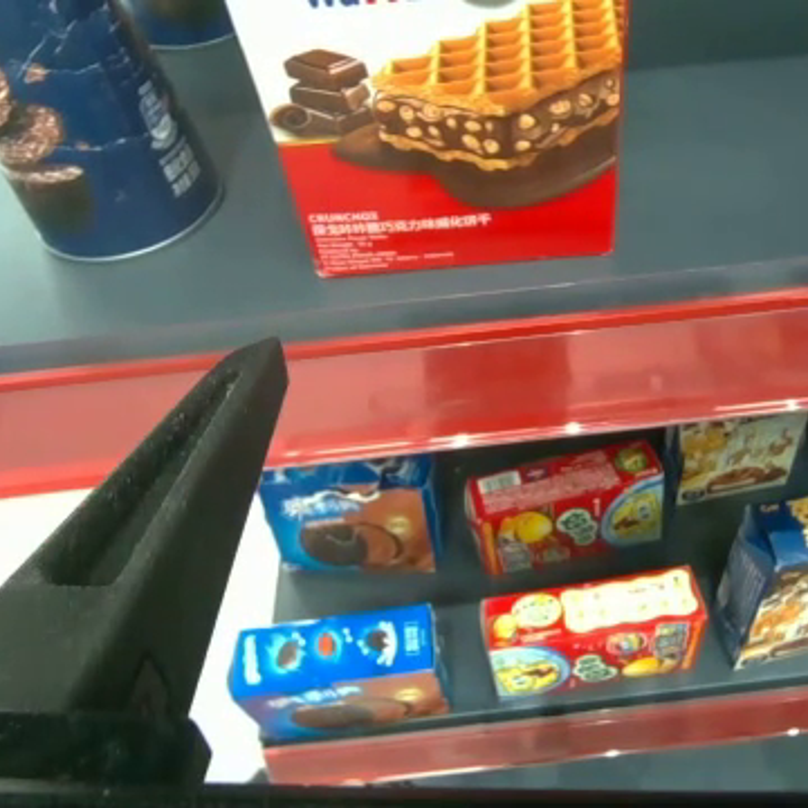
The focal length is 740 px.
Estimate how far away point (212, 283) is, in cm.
23.8
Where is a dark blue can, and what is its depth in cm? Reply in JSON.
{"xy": [90, 135], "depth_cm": 22.1}
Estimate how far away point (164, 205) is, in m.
0.246
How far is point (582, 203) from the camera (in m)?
0.217
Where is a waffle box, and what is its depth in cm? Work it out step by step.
Location: (598, 631)
Edges: (488, 650), (705, 615)
Apparent span = √((705 - 488)² + (650 - 615)²) = 220 px
Physical span ≈ 14.4 cm
Distance = focal length × physical span / apparent span = 740 × 14.4 / 220 = 48.4 cm
